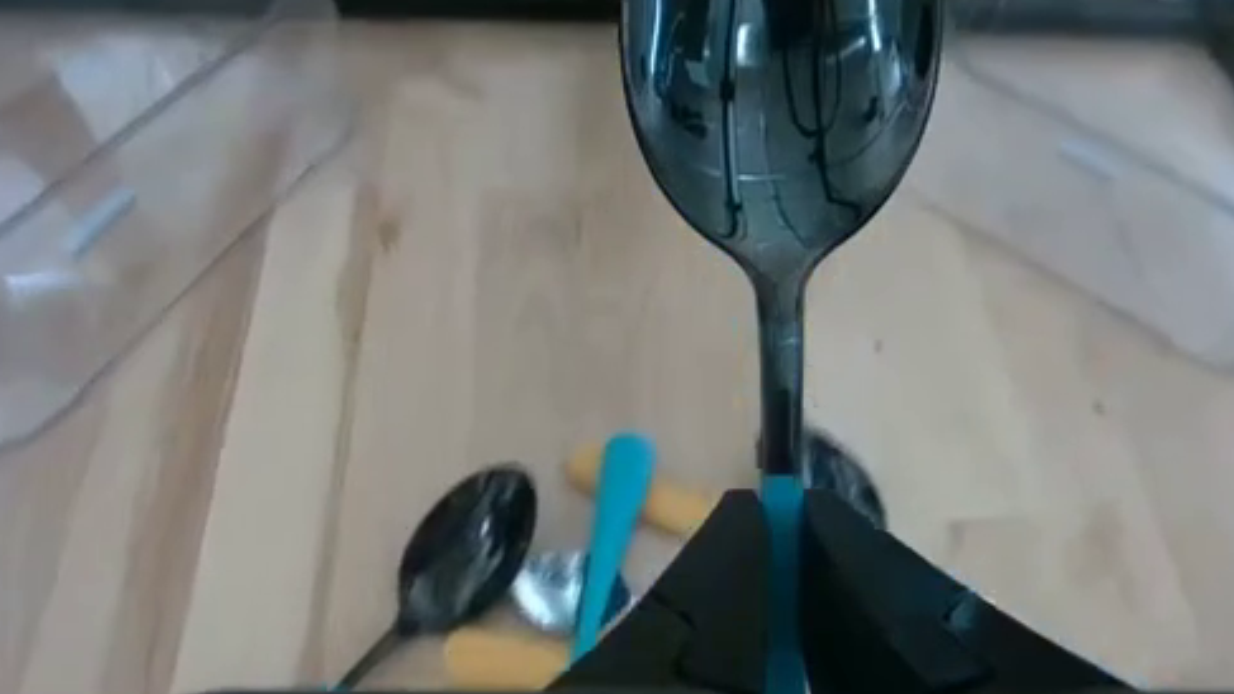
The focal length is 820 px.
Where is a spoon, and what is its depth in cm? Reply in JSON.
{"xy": [470, 540], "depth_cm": 28.3}
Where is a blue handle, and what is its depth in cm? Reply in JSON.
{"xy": [627, 457], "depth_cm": 32.0}
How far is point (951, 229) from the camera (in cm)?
41.0
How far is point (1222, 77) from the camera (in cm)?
49.8
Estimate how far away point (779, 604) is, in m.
0.097
